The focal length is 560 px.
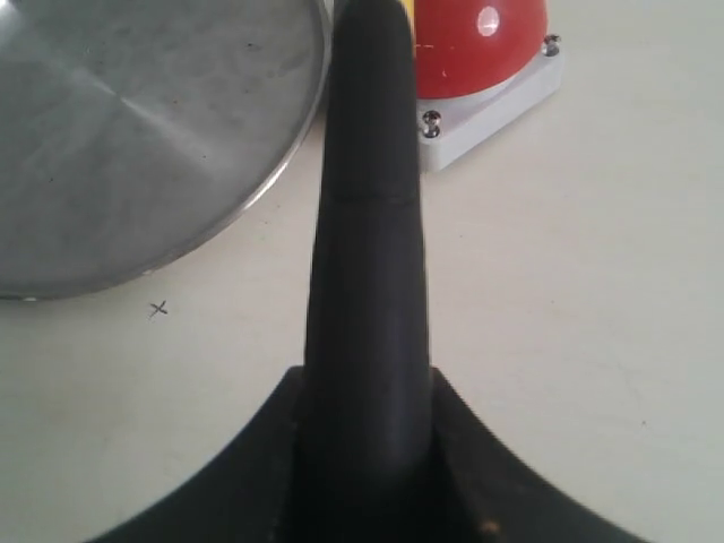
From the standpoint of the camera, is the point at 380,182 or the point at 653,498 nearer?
the point at 380,182

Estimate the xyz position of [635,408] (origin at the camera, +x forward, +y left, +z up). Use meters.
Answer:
(0.208, -0.102, -0.059)

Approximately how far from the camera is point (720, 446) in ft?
0.649

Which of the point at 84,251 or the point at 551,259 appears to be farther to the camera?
the point at 84,251

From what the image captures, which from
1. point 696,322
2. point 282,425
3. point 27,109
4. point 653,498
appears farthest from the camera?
point 27,109

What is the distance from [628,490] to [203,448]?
0.161 meters

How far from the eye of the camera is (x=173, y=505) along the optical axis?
0.065m

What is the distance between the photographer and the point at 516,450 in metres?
0.208

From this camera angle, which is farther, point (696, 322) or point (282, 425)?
point (696, 322)

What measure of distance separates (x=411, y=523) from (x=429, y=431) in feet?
0.055

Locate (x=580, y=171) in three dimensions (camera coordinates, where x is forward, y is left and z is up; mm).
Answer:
(258, -102, 36)

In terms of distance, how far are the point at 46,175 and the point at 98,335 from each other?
4.23 inches

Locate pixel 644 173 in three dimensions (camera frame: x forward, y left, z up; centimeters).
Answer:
(25.2, -12.7, 3.4)

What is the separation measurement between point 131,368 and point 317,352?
194mm

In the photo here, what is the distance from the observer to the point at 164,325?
0.844 ft

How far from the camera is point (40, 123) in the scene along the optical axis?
33.0 centimetres

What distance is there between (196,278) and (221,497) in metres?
0.207

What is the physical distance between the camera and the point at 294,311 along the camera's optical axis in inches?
9.83

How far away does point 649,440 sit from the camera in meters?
0.203

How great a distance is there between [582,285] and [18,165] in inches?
11.94

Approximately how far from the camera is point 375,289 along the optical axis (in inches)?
3.39

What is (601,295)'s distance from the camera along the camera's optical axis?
23.0 centimetres

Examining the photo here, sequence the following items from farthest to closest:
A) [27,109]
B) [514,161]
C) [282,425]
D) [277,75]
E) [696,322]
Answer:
1. [27,109]
2. [277,75]
3. [514,161]
4. [696,322]
5. [282,425]
